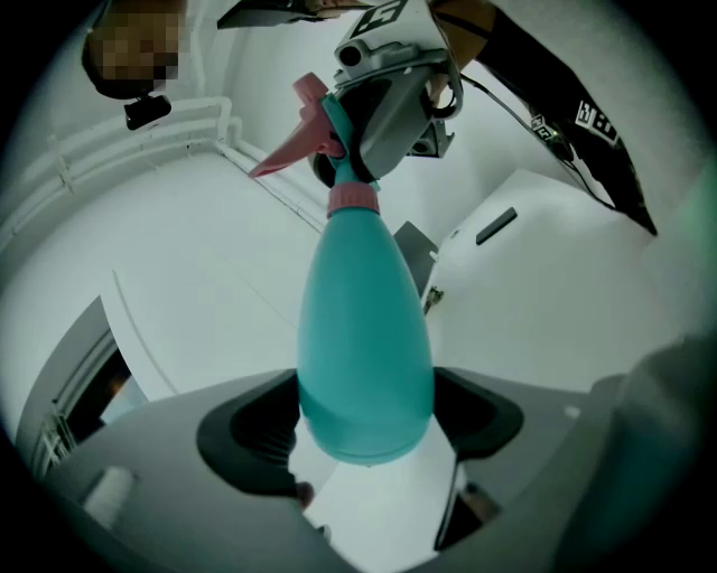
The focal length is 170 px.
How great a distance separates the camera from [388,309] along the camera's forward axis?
0.279 feet

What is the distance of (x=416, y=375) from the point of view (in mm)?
84

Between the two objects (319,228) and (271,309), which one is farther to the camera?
(319,228)

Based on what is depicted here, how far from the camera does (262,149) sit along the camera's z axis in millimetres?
1039

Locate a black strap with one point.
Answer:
(592, 121)

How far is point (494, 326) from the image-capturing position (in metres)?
0.25

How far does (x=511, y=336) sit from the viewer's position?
0.21 metres

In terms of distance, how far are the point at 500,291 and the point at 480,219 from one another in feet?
1.68

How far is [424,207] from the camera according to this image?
35.12 inches

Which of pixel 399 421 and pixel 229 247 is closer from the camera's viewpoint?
pixel 399 421

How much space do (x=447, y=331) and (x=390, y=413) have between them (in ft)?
1.14

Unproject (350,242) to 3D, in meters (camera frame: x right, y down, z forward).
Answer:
(-0.006, -0.025, 0.095)

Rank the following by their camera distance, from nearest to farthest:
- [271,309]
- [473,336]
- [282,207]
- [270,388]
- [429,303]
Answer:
1. [270,388]
2. [473,336]
3. [429,303]
4. [271,309]
5. [282,207]

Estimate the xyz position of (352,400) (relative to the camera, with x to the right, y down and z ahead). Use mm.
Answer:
(-4, 59, 76)

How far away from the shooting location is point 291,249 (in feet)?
2.65

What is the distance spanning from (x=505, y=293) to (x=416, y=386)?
322mm

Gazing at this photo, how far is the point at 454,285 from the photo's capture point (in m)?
0.48

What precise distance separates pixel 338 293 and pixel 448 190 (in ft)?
3.28
